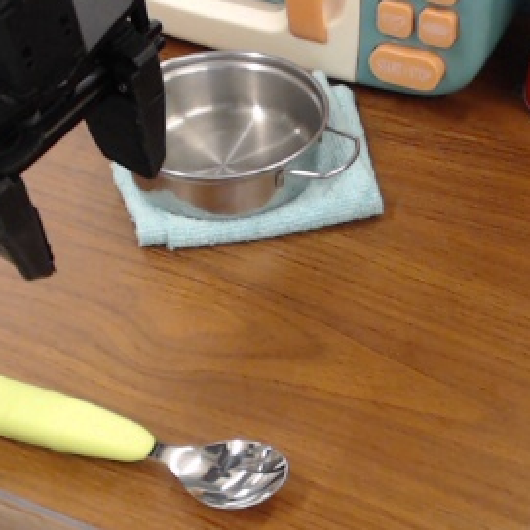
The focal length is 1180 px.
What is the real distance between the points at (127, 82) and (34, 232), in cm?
5.7
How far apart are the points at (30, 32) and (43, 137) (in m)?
0.043
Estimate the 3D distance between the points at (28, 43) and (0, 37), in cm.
0.9
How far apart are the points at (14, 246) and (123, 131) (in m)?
0.063
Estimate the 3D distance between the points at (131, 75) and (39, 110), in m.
0.031
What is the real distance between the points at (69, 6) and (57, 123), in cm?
4.2
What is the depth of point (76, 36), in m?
0.347
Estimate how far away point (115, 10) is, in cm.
36.4
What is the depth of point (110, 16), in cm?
36.3
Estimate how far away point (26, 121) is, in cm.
36.4
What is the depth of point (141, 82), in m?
0.379
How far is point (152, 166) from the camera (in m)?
0.411
